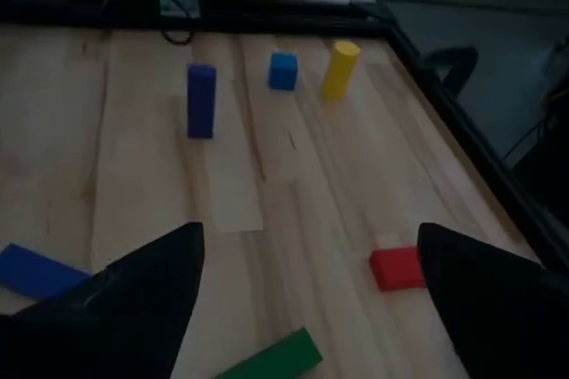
With respect to the fingers, the green block near <266, 361> is located on the left.
In the gripper's forward direction, the gap from the tips to the green block near <266, 361> measures 8 centimeters.
In the gripper's camera frame, the direction toward the green block near <266, 361> is down.
